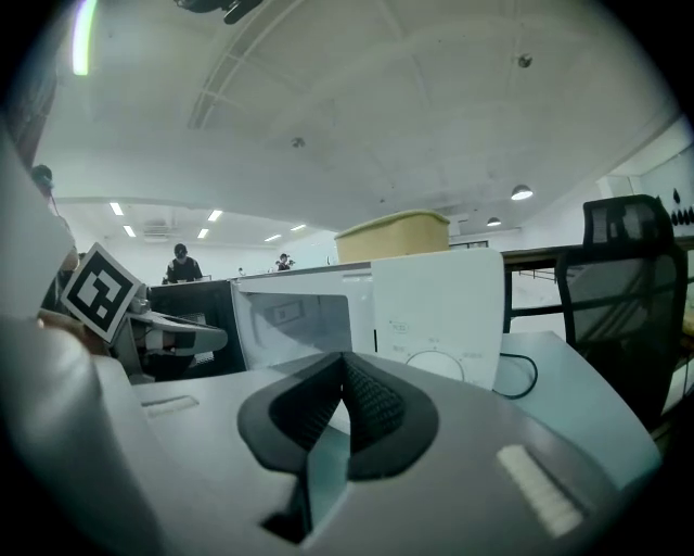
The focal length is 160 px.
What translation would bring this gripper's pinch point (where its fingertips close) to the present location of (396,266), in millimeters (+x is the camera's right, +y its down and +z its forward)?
(45, -58, 13)

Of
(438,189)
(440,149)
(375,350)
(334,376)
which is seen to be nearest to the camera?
(334,376)

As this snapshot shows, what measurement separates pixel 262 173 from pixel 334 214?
190.5 centimetres

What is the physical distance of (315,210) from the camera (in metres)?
3.540

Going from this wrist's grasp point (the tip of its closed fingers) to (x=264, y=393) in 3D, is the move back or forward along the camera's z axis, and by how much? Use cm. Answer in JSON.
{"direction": "back", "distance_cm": 5.0}

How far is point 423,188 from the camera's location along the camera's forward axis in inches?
149.49

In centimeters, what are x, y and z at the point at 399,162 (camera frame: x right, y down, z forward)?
(114.4, -236.9, 301.8)

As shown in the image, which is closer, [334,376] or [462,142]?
[334,376]

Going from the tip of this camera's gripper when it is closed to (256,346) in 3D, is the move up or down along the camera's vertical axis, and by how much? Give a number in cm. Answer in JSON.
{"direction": "down", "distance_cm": 13.2}

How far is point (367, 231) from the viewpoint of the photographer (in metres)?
0.226

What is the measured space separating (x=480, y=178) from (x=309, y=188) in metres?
4.104

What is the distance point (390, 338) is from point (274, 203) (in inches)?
136.26

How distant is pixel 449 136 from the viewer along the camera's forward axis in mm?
2210

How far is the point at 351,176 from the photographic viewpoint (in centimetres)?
335.0

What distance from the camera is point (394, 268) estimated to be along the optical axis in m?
0.121

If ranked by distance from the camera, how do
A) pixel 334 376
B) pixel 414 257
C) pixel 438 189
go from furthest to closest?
pixel 438 189 > pixel 414 257 > pixel 334 376

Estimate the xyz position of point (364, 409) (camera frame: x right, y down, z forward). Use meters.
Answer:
(0.011, 0.078, 0.078)

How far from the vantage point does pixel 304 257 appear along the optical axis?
209.96 inches

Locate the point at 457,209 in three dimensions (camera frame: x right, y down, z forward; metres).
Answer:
(3.530, -2.054, 4.444)

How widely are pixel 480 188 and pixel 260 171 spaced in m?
5.175

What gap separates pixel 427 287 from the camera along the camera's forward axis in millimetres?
107

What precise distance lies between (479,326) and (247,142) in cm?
336.9

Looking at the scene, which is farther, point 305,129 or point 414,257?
point 305,129

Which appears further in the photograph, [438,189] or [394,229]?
[438,189]

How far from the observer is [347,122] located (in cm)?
212.7

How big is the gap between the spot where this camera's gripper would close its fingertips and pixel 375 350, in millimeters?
81

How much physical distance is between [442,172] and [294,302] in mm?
4379
